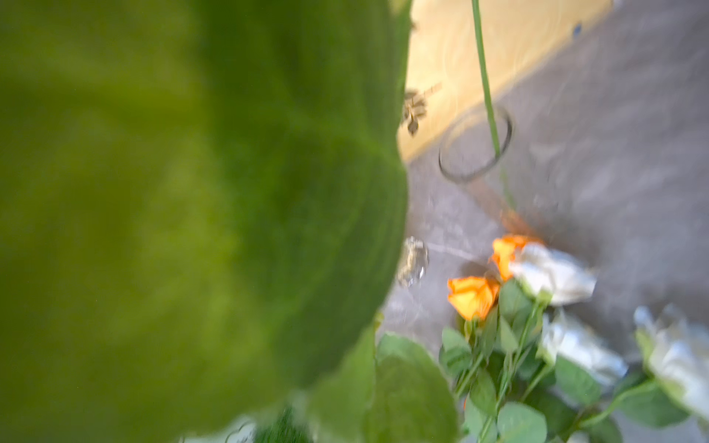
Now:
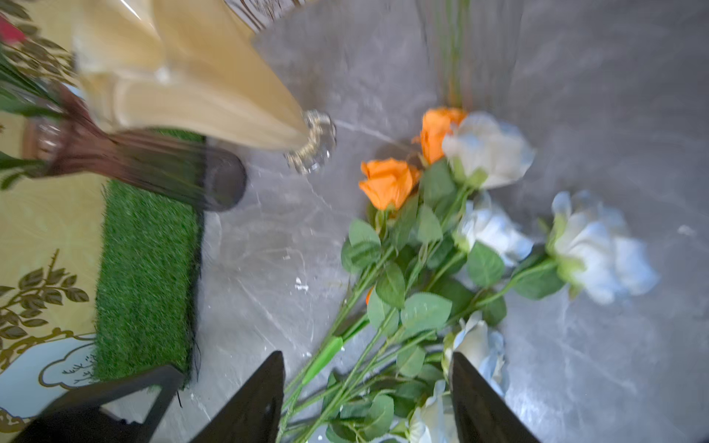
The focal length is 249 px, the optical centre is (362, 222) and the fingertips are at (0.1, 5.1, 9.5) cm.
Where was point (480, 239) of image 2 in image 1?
[562, 353]
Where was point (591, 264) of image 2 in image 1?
[691, 388]
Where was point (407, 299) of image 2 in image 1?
[501, 408]
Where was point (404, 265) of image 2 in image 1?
[496, 373]
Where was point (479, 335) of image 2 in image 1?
out of view
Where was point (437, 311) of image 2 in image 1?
[533, 425]
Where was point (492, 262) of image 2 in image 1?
[582, 378]
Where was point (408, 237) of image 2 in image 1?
[493, 346]
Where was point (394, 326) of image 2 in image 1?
[493, 437]
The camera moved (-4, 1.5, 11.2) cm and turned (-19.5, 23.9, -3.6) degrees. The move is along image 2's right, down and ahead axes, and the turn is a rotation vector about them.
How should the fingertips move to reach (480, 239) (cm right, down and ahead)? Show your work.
Match in image 1: (562, 353)
Lens distortion: small
Without the rotation = (562, 353) rotated by (19.5, -23.9, 3.6) degrees = (413, 250)
Disparity in x = 413 - 480 = -67 px
Pixels from centre = 413 - 362 = 51 px
Depth = (focal length · move right - pixels from centre · move ahead) / disparity = (249 · (-4) - 51 · 11.2) / (-67) = (-996 - 571.2) / (-67) = -1567.2 / (-67) = 23.4 cm
Right of the camera = (x - centre x) · depth / focal length = (480 - 362) · 23.4 / 249 = 11.1 cm
Down from the camera = (y - centre y) · depth / focal length = (239 - 222) · 23.4 / 249 = 1.6 cm
From the fingertips = (right, down, depth) - fingertips = (11.1, 1.6, 23.4) - (0.1, 5.1, 9.5) = (11.0, -3.5, 13.9) cm
Is that point where the fingertips would close? no
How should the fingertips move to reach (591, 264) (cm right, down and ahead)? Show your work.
Match in image 1: (691, 388)
Lens distortion: small
Without the rotation = (691, 388) rotated by (19.5, -23.9, 3.6) degrees = (476, 265)
Disparity in x = 476 - 591 = -115 px
Pixels from centre = 476 - 362 = 114 px
Depth = (focal length · move right - pixels from centre · move ahead) / disparity = (249 · (-4) - 114 · 11.2) / (-115) = (-996 - 1276.8) / (-115) = -2272.8 / (-115) = 19.8 cm
Right of the camera = (x - centre x) · depth / focal length = (591 - 362) · 19.8 / 249 = 18.2 cm
Down from the camera = (y - centre y) · depth / focal length = (264 - 222) · 19.8 / 249 = 3.3 cm
From the fingertips = (right, down, depth) - fingertips = (18.2, 3.3, 19.8) - (0.1, 5.1, 9.5) = (18.1, -1.8, 10.3) cm
Is that point where the fingertips would close? no
